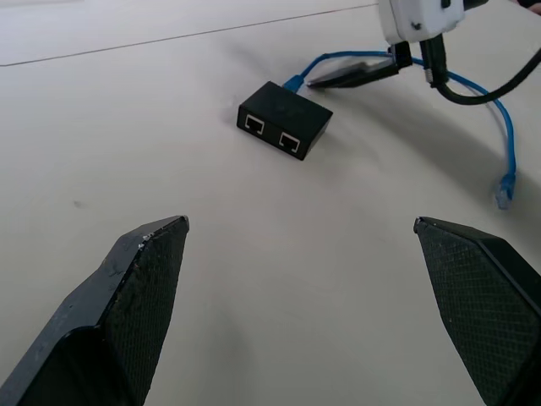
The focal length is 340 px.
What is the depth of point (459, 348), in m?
0.077
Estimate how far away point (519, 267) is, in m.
0.065
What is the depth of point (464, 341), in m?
0.075
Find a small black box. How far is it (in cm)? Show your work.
Position in the image: (283, 120)
Opposite edges: (246, 99), (319, 137)
Span in pixels = sqrt((319 - 246)^2 + (137 - 99)^2) = 82 px
Real span: about 5.5 cm
Depth = focal length * real span / span in pixels = 340 * 5.5 / 82 = 22.8 cm
